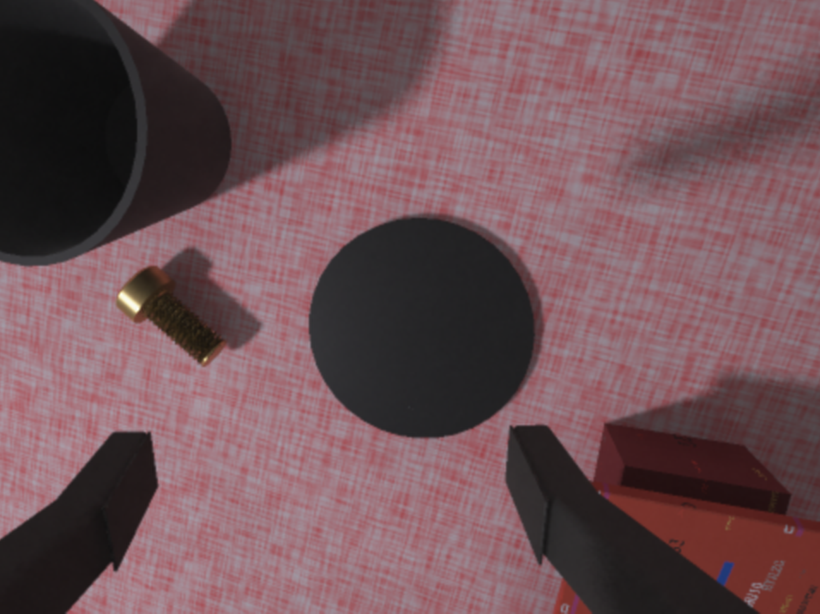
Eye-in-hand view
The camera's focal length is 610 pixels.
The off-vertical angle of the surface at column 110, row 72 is 9 deg.
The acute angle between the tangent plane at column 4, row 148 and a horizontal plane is 81 deg.
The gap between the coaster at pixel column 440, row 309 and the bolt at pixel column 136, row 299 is 4cm.
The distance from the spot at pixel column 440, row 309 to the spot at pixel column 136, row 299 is 13cm.
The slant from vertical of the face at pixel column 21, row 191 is 9 deg.
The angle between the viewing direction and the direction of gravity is 13 deg.
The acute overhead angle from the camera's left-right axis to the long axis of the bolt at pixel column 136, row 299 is 40 deg.
